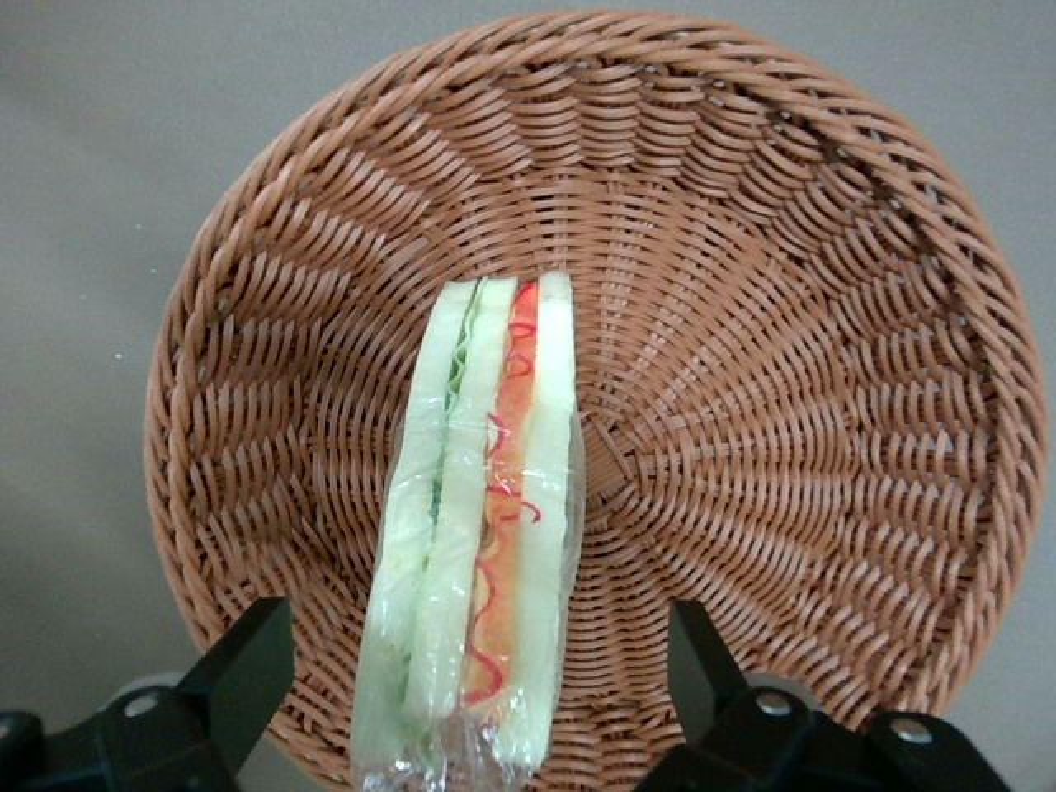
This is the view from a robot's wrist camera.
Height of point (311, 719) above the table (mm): 48
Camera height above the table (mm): 256
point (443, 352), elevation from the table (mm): 58
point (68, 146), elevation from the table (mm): 0
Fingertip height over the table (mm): 106
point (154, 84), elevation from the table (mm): 0
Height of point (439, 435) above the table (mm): 79
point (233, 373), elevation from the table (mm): 40
